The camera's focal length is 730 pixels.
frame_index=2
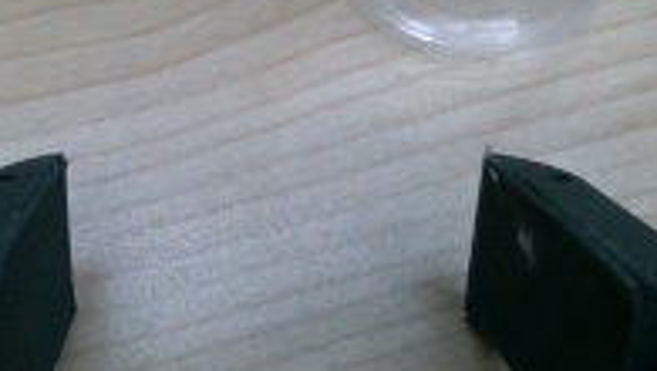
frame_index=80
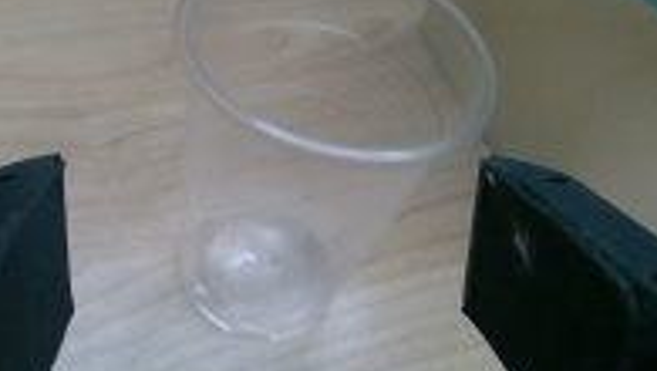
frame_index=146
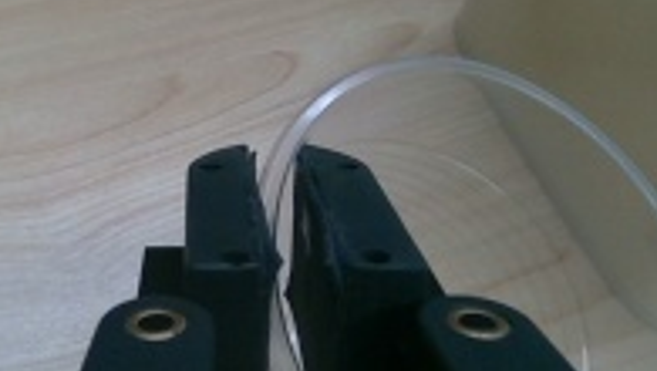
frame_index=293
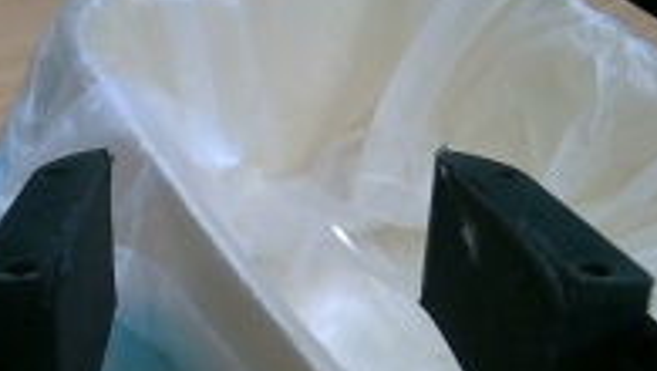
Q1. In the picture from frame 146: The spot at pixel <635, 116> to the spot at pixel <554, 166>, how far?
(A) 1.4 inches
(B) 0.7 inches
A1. (A)

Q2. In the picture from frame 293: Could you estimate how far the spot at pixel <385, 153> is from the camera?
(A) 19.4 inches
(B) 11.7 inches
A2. (B)

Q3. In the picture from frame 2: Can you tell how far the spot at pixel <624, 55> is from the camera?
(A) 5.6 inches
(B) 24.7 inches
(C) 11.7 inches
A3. (A)

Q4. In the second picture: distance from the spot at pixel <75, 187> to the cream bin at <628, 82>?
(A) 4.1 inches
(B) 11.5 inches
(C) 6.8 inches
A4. (C)

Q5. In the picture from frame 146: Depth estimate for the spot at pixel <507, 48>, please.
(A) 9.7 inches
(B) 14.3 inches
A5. (A)

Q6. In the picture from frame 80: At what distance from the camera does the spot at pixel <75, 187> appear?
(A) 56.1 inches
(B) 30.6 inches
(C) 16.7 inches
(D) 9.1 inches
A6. (D)

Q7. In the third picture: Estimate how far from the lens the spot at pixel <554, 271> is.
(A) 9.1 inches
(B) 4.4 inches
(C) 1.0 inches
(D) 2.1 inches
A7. (A)

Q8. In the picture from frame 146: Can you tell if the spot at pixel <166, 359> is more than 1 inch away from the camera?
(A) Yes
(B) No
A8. (A)

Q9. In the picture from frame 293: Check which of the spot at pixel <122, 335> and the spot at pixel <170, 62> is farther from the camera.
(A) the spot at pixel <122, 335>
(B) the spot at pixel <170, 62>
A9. (B)

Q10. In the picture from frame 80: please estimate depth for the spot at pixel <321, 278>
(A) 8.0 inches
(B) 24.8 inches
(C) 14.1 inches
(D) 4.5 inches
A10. (A)

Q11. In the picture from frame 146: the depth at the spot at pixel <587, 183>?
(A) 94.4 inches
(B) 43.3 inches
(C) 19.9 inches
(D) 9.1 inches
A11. (D)

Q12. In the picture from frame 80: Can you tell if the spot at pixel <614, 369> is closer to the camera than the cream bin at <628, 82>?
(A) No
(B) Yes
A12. (B)

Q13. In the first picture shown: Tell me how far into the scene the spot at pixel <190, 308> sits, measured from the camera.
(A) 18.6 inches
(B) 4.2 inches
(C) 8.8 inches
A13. (B)

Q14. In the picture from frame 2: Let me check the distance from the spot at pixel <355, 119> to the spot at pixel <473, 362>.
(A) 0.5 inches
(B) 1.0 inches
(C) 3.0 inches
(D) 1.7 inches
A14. (D)

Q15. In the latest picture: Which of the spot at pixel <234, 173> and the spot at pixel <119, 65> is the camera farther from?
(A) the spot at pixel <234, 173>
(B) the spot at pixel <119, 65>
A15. (A)

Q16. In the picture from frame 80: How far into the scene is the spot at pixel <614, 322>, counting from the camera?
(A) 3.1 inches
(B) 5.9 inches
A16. (A)

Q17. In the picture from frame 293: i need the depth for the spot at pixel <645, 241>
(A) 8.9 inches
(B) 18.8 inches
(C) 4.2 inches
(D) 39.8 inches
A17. (A)

